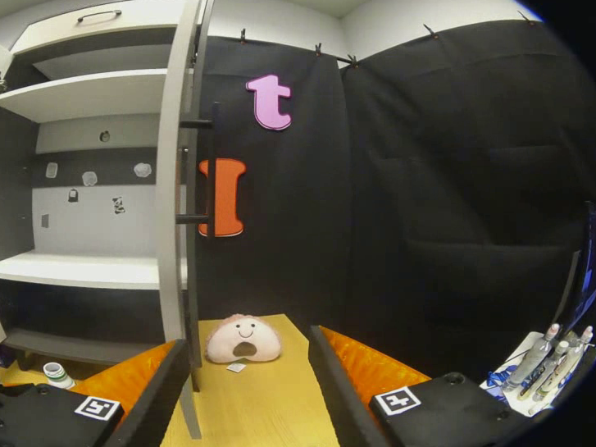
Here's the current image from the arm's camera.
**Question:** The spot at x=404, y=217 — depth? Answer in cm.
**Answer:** 93 cm.

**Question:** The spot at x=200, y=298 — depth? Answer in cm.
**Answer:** 84 cm.

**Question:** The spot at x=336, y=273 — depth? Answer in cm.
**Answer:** 107 cm.

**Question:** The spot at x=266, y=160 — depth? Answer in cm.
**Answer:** 92 cm.

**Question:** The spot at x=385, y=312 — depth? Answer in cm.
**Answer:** 98 cm.

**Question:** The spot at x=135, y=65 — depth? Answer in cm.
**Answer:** 49 cm.

